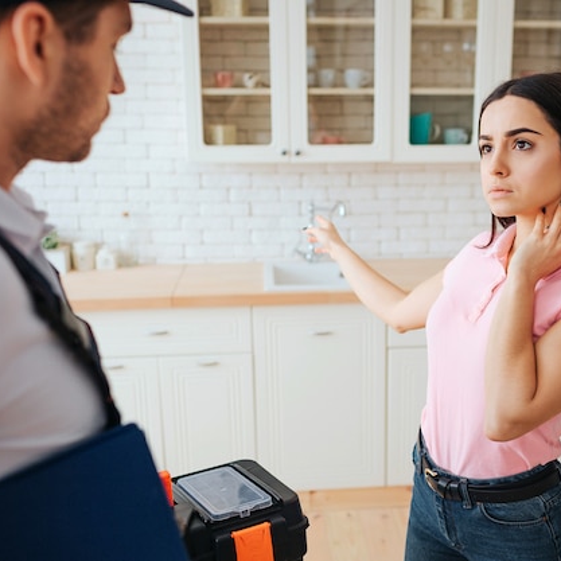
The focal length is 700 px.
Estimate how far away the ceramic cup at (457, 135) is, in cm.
298.4
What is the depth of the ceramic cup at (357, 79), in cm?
288.3
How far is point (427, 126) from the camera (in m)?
2.947
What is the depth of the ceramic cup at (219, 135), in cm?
285.9
